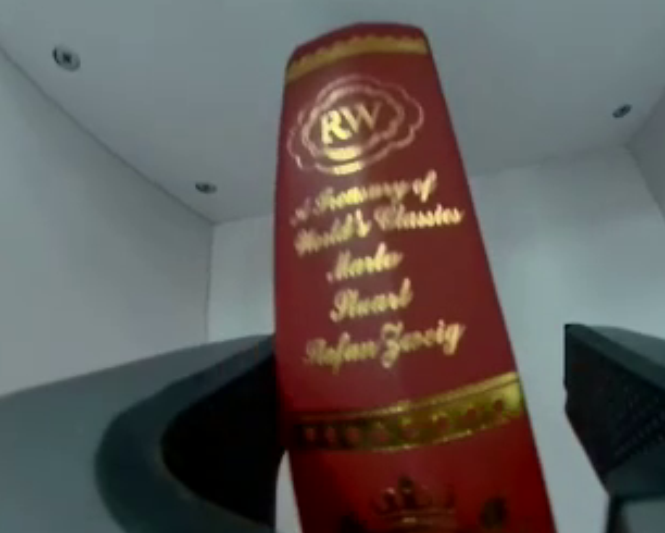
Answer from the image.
**Question:** Roughly how far is pixel (663,77) from pixel (598,103) in the actual scene?
A. 8.9cm
B. 3.1cm
C. 5.2cm
**Answer:** C

**Question:** In this image, is pixel (663,77) over 5cm away from the camera?
A. Yes
B. No
**Answer:** A

**Question:** Camera distance of pixel (570,20)?
A. 5.7cm
B. 9.0cm
**Answer:** B

**Question:** Give the depth of pixel (598,103) relative to the camera.
A. 14.2cm
B. 8.8cm
**Answer:** A

**Question:** How much distance separates the camera from pixel (177,251)?
A. 43.4cm
B. 23.3cm
C. 150.6cm
D. 80.8cm
**Answer:** B

**Question:** Pixel (431,3) or pixel (227,170), farther from camera?
A. pixel (227,170)
B. pixel (431,3)
**Answer:** A

**Question:** Pixel (144,233) — depth?
A. 20.4cm
B. 9.6cm
C. 4.6cm
D. 43.0cm
**Answer:** A

